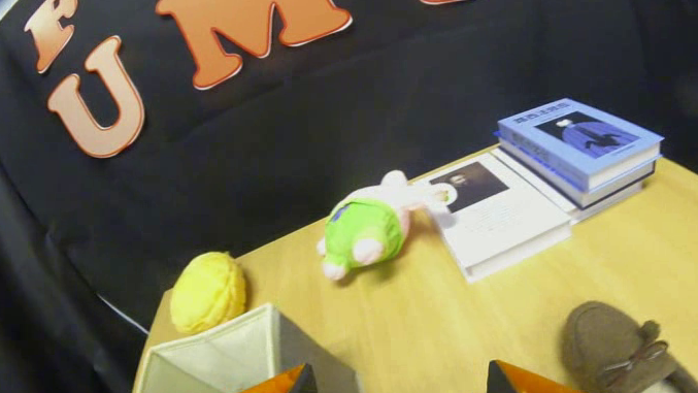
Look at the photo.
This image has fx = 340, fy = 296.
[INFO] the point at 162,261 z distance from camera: 35 in.
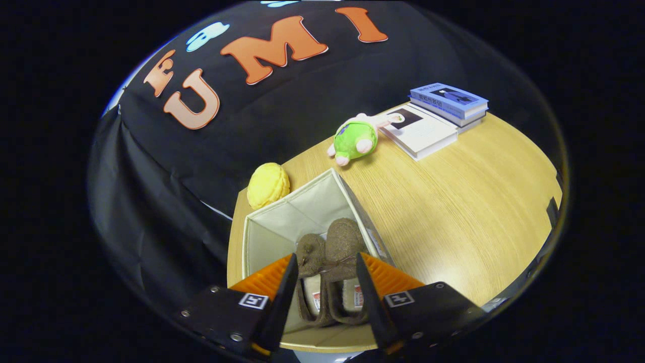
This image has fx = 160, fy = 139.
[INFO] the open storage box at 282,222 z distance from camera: 12 in.
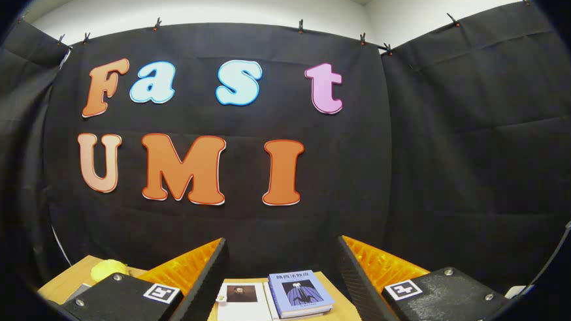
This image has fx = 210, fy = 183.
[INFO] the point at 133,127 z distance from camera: 29 in.
